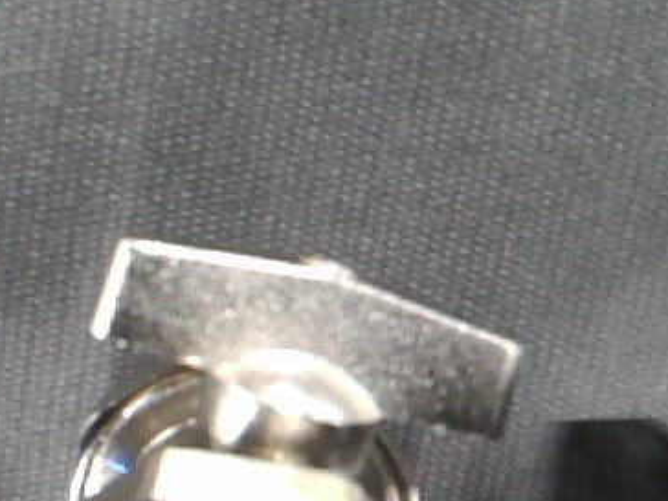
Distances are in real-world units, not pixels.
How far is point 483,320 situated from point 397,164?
0.103ft

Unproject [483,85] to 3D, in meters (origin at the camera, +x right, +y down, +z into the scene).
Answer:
(0.025, -0.028, 0.154)

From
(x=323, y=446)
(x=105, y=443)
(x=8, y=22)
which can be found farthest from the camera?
(x=8, y=22)

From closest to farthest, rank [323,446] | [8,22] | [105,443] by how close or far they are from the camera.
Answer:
[323,446] → [105,443] → [8,22]

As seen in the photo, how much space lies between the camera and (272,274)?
96 mm

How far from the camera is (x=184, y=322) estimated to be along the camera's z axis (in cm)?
9.8

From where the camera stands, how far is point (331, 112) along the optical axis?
6.00 inches

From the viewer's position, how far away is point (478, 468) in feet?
0.546

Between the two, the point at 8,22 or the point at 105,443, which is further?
the point at 8,22

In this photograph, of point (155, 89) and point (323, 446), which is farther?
point (155, 89)

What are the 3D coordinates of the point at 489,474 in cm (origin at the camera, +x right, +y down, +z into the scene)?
(2.8, 4.0, 16.7)

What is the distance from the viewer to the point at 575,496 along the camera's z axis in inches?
4.27

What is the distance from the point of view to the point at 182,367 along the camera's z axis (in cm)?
11.6

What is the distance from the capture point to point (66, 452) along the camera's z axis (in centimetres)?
15.9

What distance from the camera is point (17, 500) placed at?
16.0cm

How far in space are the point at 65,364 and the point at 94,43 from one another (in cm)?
5.6

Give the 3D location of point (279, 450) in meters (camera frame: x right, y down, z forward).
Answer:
(-0.006, 0.021, 0.097)

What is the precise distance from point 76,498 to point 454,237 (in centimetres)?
7.5

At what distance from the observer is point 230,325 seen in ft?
0.322

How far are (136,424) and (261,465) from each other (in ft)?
0.102

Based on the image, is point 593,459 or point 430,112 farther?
point 430,112

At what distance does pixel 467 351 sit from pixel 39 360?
0.086m

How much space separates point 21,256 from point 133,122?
0.099ft
